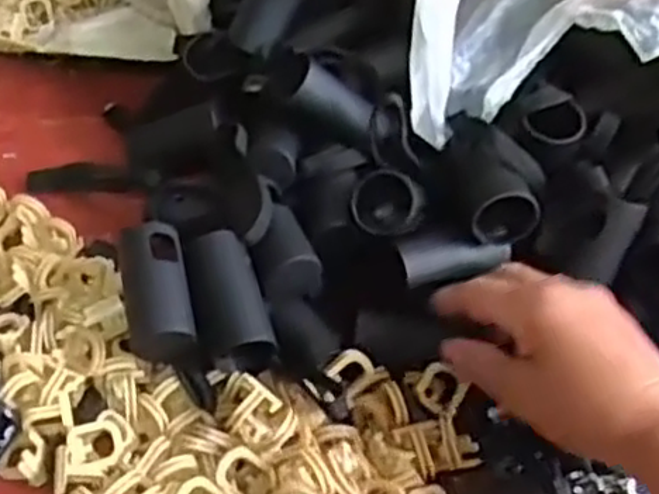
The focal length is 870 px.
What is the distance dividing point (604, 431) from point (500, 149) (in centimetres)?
14.6

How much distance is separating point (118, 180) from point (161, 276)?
0.389 feet

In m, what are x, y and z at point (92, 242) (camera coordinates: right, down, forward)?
(-0.135, -0.003, 0.481)

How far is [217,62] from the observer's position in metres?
0.497

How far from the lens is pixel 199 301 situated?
405 millimetres

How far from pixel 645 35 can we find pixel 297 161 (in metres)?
0.175

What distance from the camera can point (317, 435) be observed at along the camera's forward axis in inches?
16.06

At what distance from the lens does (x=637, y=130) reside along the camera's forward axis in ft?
1.671

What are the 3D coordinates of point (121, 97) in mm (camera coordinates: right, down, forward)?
(-134, -96, 551)

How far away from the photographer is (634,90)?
509mm

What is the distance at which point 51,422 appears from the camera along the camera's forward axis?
0.388m

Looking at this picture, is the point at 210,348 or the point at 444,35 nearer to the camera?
the point at 210,348

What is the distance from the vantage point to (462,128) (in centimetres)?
47.3

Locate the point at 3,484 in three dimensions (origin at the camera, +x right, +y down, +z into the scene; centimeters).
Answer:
(-14.8, 10.9, 37.3)

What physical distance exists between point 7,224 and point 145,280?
11.8 cm

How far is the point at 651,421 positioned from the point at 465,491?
89 millimetres

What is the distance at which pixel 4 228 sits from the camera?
0.461m

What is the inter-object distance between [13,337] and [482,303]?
0.225 meters

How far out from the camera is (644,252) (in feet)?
1.500
